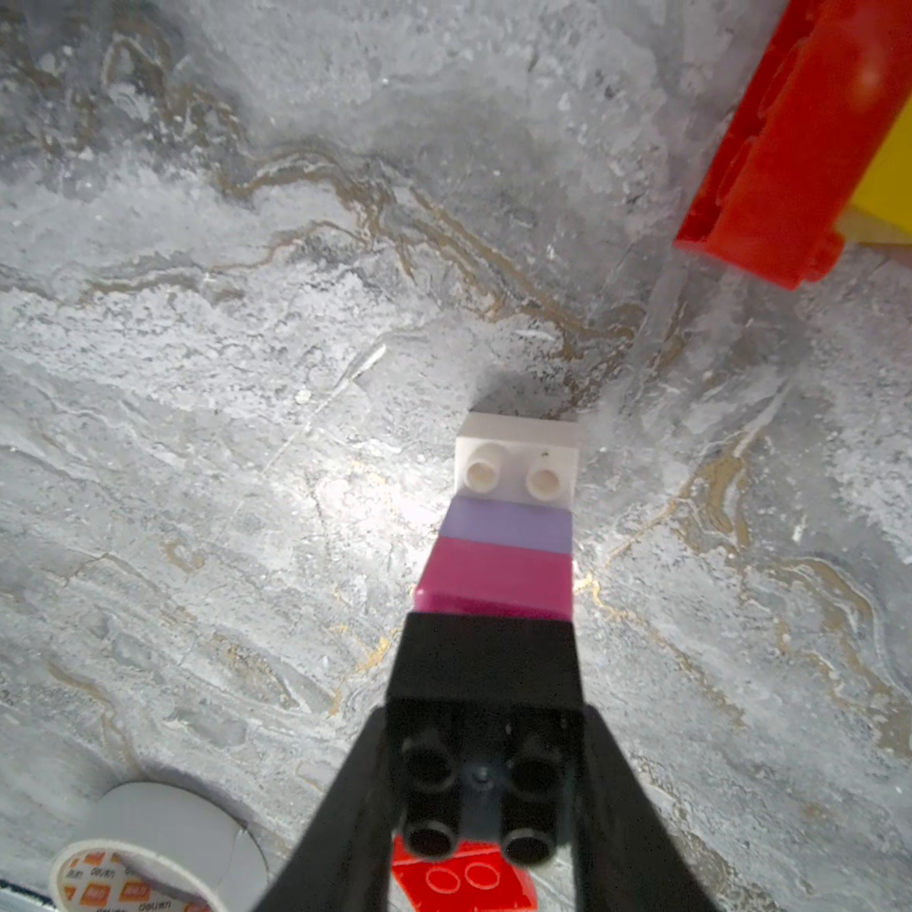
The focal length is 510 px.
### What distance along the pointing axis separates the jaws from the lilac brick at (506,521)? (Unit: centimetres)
4.2 centimetres

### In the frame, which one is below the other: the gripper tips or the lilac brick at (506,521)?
the gripper tips

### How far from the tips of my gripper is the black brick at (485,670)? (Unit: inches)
0.7 inches

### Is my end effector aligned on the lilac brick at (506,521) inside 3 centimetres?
yes

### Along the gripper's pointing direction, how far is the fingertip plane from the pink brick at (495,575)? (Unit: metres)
0.023 metres

